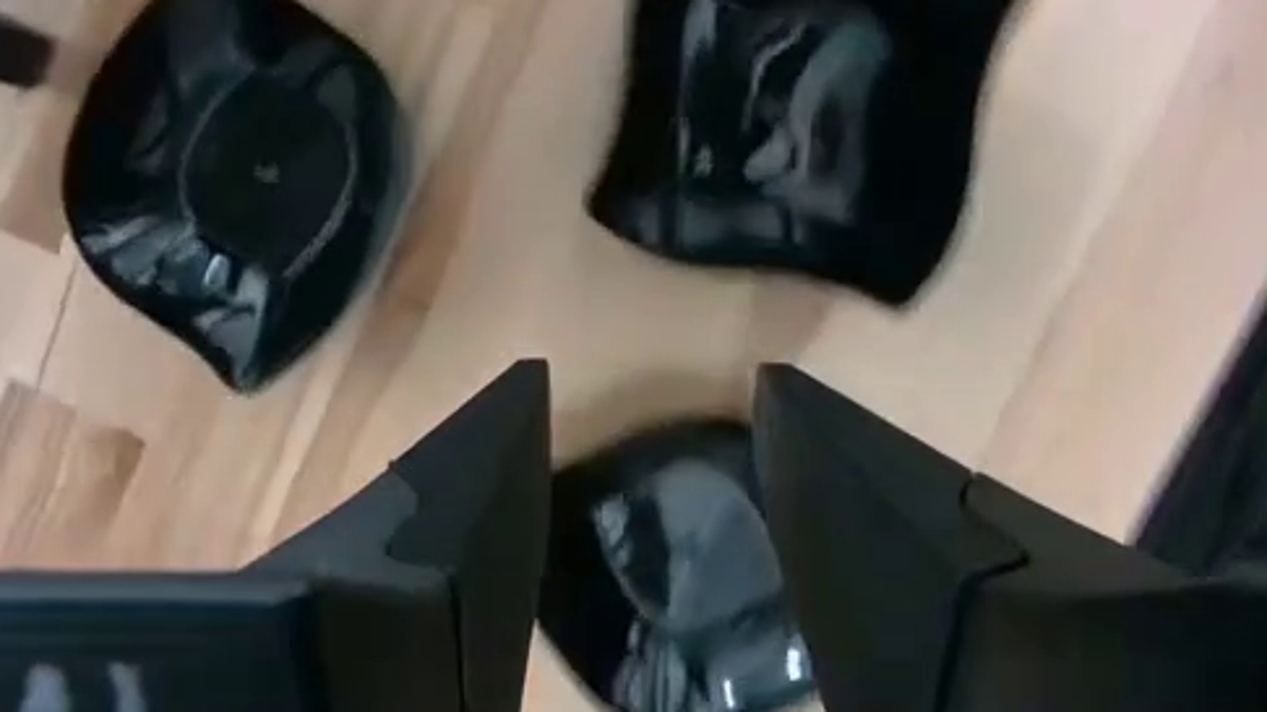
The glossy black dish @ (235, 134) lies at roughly 8.6 inches from the camera.
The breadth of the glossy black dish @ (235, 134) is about 3.3 inches.
